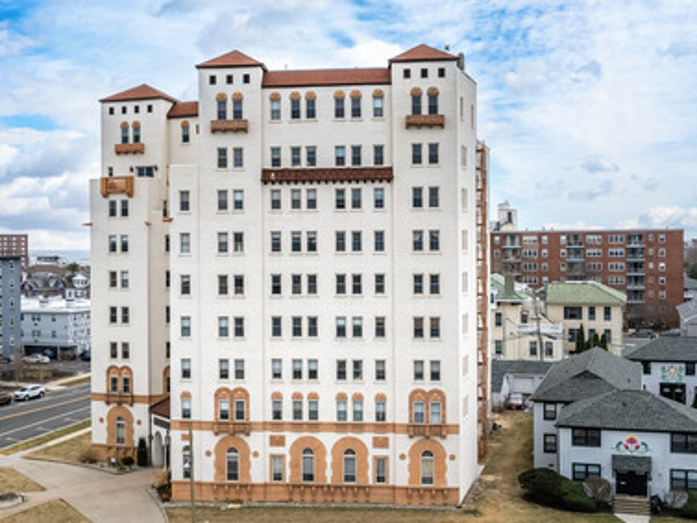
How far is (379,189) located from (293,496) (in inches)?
857

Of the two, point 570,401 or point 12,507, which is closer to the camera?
point 12,507

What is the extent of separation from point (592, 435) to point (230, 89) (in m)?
34.5

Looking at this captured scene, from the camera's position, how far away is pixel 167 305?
65.7 meters

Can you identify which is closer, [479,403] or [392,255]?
[392,255]

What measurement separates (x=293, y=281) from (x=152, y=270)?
16.0 m

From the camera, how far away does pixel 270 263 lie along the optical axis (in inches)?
2165

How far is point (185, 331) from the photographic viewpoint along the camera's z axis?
55.2m

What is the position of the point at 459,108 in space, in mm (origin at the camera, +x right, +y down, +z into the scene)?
(7497, -10473, 55370)

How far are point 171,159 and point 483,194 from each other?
26567 mm

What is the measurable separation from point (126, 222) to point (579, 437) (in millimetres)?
38166

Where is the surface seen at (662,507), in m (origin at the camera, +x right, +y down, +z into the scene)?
(20.06, 15.77, 52.43)

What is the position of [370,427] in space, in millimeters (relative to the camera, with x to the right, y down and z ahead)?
(1458, 11250, 53970)

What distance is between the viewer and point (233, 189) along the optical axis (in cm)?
5527

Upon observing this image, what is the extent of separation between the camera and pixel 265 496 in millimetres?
54029

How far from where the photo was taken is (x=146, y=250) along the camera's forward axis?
210 feet

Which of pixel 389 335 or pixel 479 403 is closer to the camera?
pixel 389 335

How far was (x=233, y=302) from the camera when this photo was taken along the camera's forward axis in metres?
54.9

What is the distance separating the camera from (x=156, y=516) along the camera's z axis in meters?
51.1

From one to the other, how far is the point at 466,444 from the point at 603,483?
912cm

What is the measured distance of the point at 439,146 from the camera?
54674 mm
